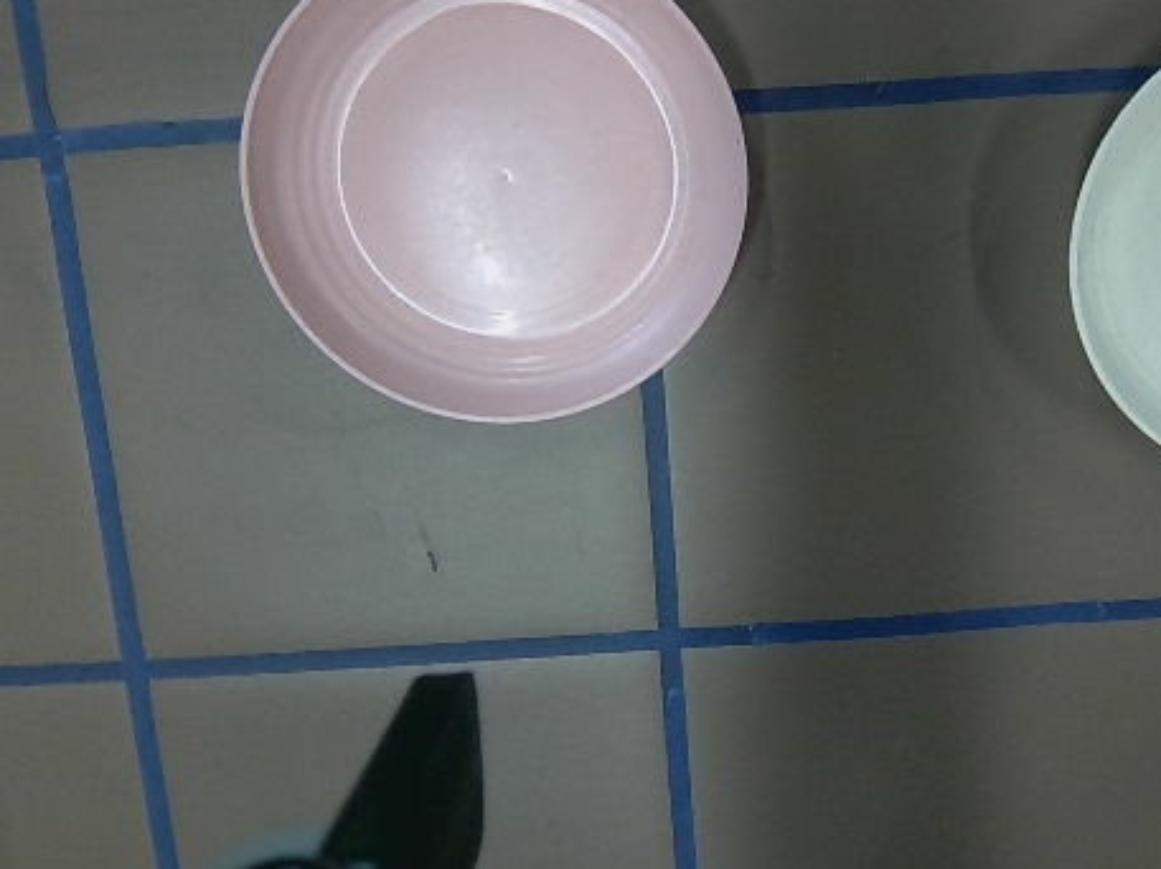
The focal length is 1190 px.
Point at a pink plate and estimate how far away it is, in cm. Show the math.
Pixel: (496, 166)
Endpoints: (242, 171), (745, 171)
Size in pixels = 745 - 242 = 503 px
True size ≈ 20.5 cm
Distance = focal length · true size / size in pixels = 1190 · 20.5 / 503 = 48.5 cm
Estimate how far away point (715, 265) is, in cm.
50.3
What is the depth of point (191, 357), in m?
0.516
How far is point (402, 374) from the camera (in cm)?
51.2
